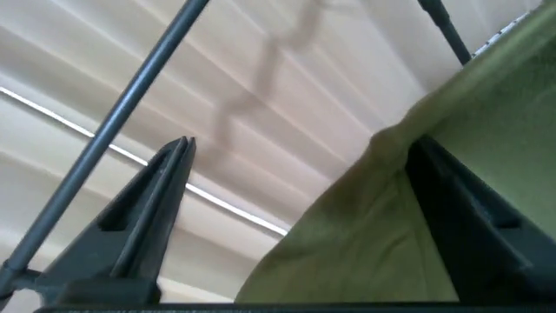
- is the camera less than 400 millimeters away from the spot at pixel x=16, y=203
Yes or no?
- no
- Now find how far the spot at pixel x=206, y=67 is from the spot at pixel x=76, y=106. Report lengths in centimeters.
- about 26.1 centimeters
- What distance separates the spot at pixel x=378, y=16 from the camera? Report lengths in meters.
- about 0.743 meters
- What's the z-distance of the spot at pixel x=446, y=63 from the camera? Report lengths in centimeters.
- about 89.7 centimeters
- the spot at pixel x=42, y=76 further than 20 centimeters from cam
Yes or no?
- yes
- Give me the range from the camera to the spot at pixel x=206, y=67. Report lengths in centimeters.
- about 63.0 centimeters
